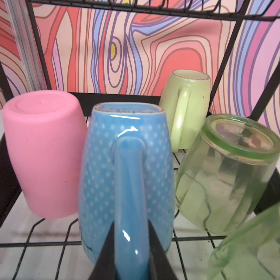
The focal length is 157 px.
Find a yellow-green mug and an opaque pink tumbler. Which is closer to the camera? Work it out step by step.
Yellow-green mug: at (188, 106), depth ≈ 22.2 cm
Opaque pink tumbler: at (42, 155), depth ≈ 12.3 cm
Depths: 12.3 < 22.2
Answer: opaque pink tumbler
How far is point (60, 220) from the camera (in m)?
0.164
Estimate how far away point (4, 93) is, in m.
0.152
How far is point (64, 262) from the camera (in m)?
0.138
